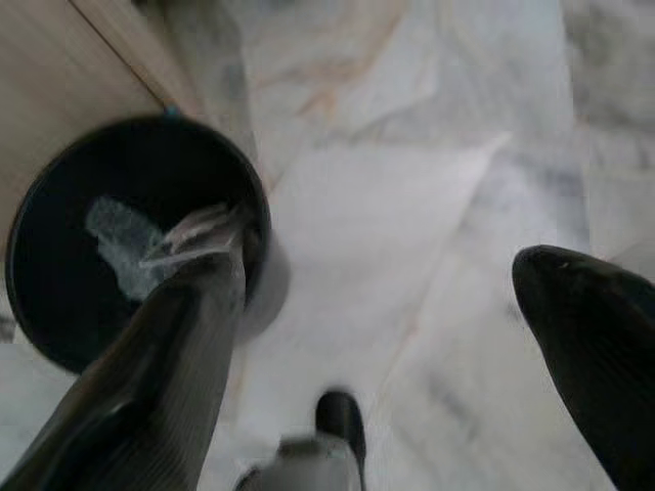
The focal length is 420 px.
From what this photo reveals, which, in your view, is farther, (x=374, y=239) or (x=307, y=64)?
(x=307, y=64)

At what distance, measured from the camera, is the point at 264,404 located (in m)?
0.645

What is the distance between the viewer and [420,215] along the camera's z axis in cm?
67.6

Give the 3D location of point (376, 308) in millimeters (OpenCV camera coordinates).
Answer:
(80, 110, 655)

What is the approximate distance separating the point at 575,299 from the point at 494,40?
30.50 inches

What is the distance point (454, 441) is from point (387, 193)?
0.390m

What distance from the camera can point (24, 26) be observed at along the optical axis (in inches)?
15.06

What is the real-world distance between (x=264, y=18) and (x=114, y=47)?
0.419 meters

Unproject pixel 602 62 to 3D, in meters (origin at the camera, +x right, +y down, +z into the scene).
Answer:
(0.458, -0.290, 0.685)

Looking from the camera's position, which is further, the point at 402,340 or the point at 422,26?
the point at 422,26

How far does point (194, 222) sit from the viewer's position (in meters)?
0.606

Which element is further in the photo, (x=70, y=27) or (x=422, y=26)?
(x=422, y=26)

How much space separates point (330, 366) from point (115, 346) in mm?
612

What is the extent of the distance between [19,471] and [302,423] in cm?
63.6

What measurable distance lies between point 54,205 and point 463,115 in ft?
2.014

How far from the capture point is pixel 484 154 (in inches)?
26.88

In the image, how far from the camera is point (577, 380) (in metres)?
0.077

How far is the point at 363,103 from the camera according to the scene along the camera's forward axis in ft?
2.407

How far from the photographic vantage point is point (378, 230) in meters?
0.680

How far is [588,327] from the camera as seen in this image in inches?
2.84

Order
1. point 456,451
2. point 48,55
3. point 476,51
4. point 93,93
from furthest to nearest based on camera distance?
1. point 476,51
2. point 456,451
3. point 93,93
4. point 48,55

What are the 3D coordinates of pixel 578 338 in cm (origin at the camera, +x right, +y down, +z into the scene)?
(4.6, 1.8, 7.5)

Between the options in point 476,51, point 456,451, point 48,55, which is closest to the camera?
point 48,55
